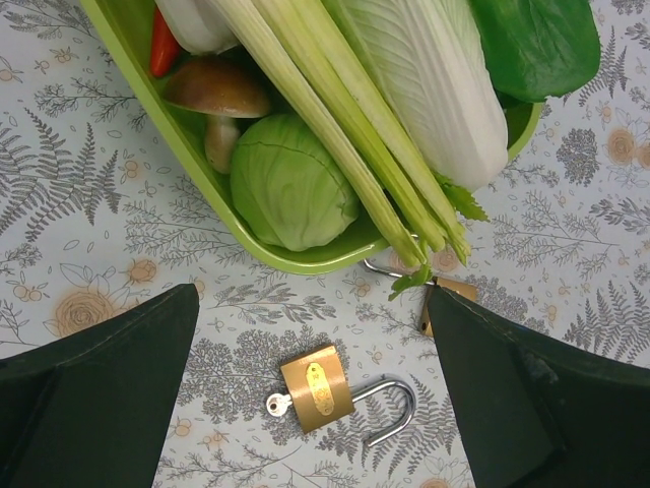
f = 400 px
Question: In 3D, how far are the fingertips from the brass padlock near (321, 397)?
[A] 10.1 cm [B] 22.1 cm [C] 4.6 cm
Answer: B

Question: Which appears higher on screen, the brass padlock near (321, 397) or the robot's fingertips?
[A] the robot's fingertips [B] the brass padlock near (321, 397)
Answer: A

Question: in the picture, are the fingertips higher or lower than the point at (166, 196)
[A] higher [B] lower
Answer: B

